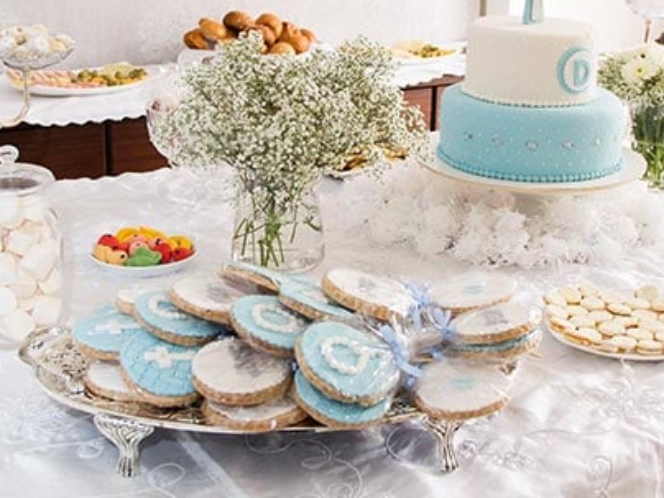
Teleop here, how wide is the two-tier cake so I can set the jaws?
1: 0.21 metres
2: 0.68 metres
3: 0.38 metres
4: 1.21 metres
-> 1
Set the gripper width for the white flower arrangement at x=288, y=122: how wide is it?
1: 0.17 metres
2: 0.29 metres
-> 2
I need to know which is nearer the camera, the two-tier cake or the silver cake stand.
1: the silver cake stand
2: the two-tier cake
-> 1
